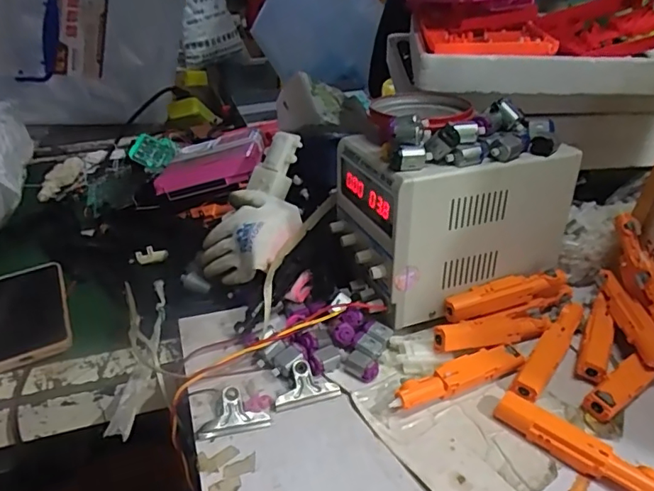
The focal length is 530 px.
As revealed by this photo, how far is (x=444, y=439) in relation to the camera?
403 millimetres

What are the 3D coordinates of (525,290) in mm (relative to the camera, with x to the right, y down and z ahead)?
(183, 42, 486)

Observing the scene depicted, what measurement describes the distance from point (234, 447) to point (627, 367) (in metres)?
0.325

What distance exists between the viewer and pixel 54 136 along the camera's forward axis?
0.916 m

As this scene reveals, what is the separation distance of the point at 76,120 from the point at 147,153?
0.253 metres

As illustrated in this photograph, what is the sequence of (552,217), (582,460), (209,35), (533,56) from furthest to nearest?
1. (209,35)
2. (533,56)
3. (552,217)
4. (582,460)

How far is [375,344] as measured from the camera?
0.460 m

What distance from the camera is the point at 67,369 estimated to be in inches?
18.59

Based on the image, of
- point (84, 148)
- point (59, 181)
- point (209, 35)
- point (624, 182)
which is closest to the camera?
point (624, 182)

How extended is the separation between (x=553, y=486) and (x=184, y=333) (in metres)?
0.327

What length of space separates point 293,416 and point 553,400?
0.704 feet

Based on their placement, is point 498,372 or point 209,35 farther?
point 209,35

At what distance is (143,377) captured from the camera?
465mm

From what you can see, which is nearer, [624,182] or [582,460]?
[582,460]

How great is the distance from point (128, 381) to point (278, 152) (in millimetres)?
271

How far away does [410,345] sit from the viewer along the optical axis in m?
0.460

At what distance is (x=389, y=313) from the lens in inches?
18.55

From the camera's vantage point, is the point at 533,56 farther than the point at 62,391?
Yes

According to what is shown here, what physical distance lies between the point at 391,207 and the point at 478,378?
15.6cm

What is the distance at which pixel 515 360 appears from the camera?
0.446 m

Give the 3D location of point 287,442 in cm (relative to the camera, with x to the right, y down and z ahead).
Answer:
(-3.0, 14.9, 40.0)

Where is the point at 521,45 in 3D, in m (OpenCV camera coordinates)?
(0.206, -0.212, 0.559)

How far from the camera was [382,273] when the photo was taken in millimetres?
455
